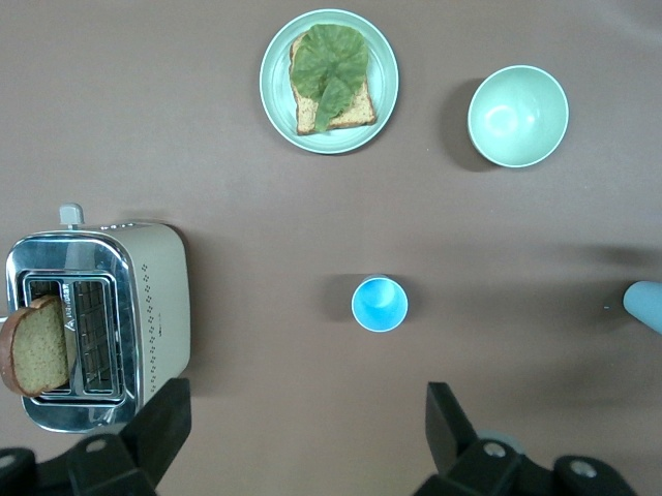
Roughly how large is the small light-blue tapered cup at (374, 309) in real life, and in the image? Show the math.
Real size ≈ 8.2 cm
Endpoints: (362, 324), (398, 283)
Size in the image = √((398 - 362)² + (324 - 283)²) = 55 px
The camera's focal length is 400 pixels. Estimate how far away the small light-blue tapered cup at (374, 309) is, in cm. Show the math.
Distance from the camera = focal length × real size / size in the image = 400 × 8.2 / 55 = 59.6 cm
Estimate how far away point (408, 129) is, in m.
0.601
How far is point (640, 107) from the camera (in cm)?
58.8
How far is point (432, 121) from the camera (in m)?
0.599
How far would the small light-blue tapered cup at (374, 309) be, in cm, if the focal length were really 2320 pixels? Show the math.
Distance from the camera = focal length × real size / size in the image = 2320 × 8.2 / 55 = 345.9 cm
